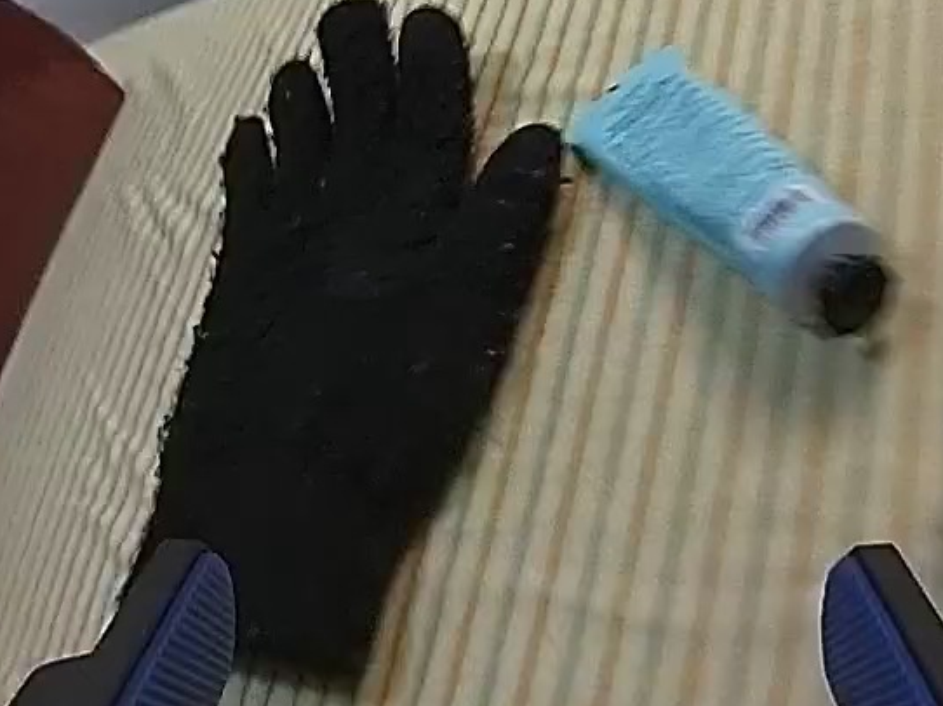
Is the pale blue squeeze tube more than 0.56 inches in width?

Yes

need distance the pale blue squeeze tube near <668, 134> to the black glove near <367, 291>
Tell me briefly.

Looks like 3.4 inches.

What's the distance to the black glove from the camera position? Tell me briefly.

10.8 inches from the camera.

